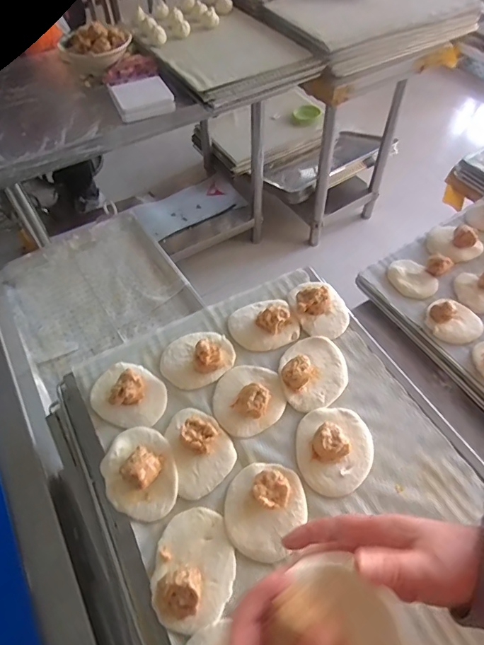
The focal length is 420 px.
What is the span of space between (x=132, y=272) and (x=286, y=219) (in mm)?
1034

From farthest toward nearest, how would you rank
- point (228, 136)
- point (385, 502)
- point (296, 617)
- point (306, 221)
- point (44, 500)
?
point (228, 136) > point (306, 221) > point (44, 500) > point (385, 502) > point (296, 617)

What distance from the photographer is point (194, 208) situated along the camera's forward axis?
1.872m

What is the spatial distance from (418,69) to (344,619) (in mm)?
1614

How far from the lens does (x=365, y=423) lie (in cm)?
51.6

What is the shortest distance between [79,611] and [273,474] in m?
0.284

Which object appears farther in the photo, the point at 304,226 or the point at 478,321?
the point at 304,226

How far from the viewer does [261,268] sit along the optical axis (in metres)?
1.987

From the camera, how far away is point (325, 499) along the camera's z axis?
0.468 metres

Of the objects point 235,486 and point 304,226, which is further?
point 304,226

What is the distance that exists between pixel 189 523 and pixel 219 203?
1616 mm

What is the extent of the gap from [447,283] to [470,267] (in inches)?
2.52

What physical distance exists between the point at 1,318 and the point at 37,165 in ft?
1.719

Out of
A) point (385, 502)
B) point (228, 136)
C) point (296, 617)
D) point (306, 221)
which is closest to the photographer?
point (296, 617)

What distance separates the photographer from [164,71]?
129.8 cm

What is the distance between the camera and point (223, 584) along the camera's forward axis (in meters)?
0.422

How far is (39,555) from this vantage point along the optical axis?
1.694 feet

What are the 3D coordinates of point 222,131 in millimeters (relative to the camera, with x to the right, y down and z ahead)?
(-101, -993, 2186)

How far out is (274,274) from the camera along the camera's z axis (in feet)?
6.579

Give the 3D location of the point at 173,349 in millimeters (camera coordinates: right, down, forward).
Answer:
(-95, 37, 577)

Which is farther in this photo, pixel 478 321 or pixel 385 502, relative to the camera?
pixel 478 321

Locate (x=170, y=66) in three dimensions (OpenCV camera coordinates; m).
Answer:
(-0.214, -0.763, 1.248)

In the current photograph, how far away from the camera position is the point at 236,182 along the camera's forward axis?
196.9 cm
